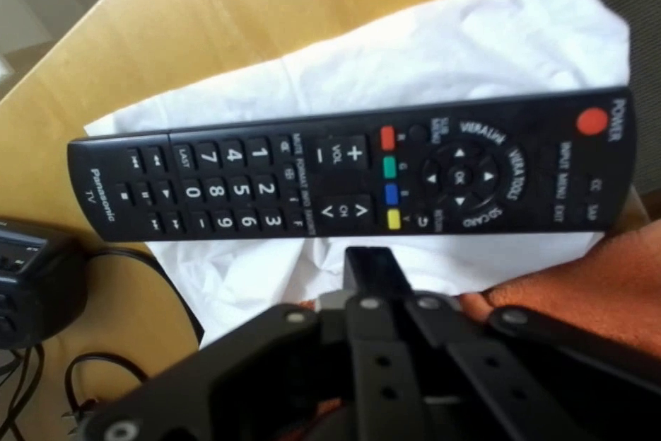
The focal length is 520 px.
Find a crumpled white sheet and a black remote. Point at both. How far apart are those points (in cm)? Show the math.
Crumpled white sheet: pixel (254, 85), depth ~ 20.6 cm
Black remote: pixel (338, 179), depth ~ 19.7 cm
Offset across the image ~ 5.0 cm
Depth offset = 20.6 - 19.7 = 0.9 cm
Total distance = sqrt(offset across the image**2 + depth offset**2) = sqrt(5.0**2 + 0.9**2) = 5.1 cm
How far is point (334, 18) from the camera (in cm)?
18.7
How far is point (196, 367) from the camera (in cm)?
10.2
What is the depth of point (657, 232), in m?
0.18
